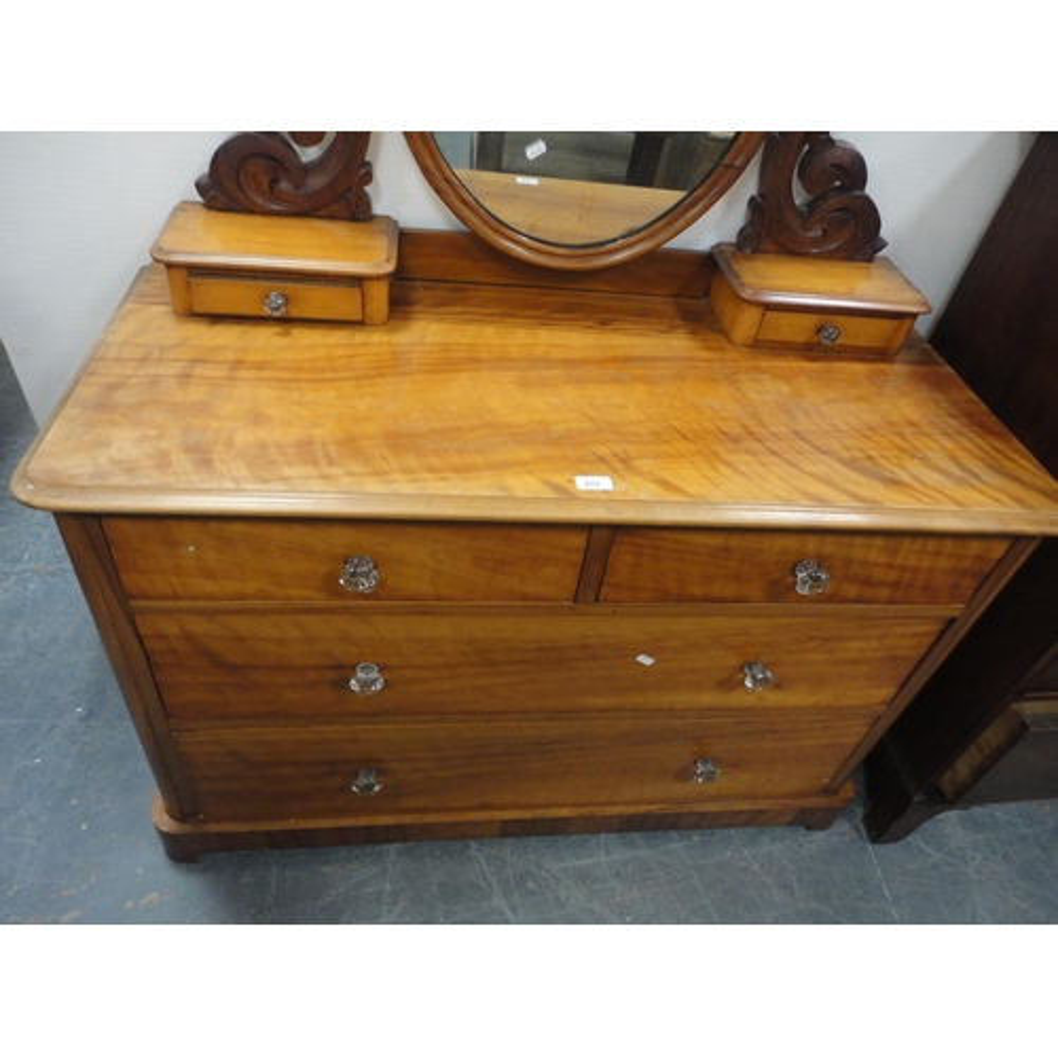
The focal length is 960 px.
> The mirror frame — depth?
4.2 ft
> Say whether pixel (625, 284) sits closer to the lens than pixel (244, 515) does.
no
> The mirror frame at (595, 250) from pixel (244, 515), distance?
2.0 ft
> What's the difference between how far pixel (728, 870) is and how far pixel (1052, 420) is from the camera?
0.9 ft
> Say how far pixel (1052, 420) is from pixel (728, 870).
2.7 ft
